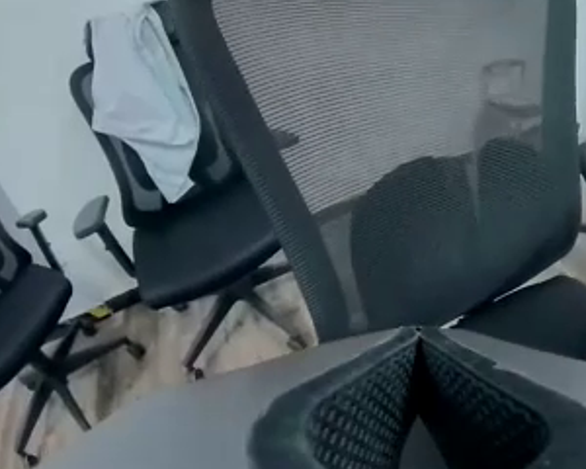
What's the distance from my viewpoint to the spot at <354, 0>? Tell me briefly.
In this image, the depth of the spot at <354, 0> is roughly 24.1 centimetres.
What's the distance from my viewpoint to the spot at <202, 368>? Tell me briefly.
In this image, the depth of the spot at <202, 368> is roughly 110.3 centimetres.
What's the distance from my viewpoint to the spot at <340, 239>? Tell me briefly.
In this image, the depth of the spot at <340, 239> is roughly 30.1 centimetres.
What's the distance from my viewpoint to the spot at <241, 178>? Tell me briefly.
In this image, the depth of the spot at <241, 178> is roughly 119.3 centimetres.
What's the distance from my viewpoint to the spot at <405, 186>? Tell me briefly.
In this image, the depth of the spot at <405, 186> is roughly 29.3 centimetres.
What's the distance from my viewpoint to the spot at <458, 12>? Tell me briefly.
In this image, the depth of the spot at <458, 12> is roughly 23.7 centimetres.
